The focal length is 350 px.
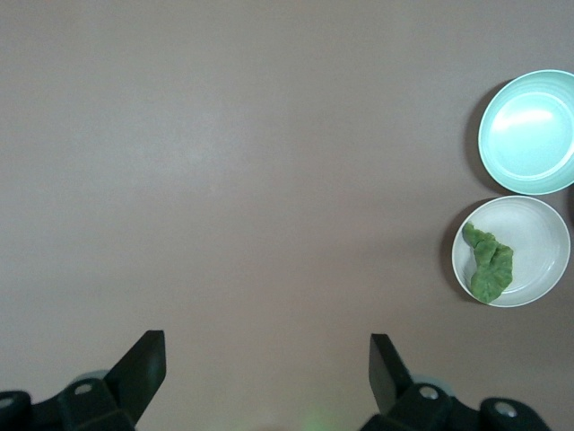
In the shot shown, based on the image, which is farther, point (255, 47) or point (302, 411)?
point (302, 411)

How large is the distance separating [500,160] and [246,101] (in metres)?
0.445

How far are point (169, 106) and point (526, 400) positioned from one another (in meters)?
0.860

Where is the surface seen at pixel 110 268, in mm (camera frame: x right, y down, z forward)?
(-339, 92, 655)

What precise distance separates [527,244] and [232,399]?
62.4 centimetres

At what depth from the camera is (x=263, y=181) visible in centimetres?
61.7

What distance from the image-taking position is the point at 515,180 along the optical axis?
0.584 metres

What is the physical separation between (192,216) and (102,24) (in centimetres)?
35.8

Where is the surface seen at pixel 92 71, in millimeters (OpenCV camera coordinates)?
(-342, -257, 598)

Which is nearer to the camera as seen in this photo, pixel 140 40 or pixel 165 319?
pixel 140 40

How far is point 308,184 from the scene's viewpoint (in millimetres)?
614

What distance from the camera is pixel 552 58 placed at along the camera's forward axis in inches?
22.19

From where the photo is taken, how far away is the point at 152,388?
0.453 feet

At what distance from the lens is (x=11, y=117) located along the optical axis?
617 mm

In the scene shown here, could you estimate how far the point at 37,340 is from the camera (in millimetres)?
687

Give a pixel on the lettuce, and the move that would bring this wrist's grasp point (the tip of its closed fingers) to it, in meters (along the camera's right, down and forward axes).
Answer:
(489, 262), offset (0.352, 0.012, 0.427)

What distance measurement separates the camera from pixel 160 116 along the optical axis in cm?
60.6

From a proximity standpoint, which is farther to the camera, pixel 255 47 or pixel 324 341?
pixel 324 341
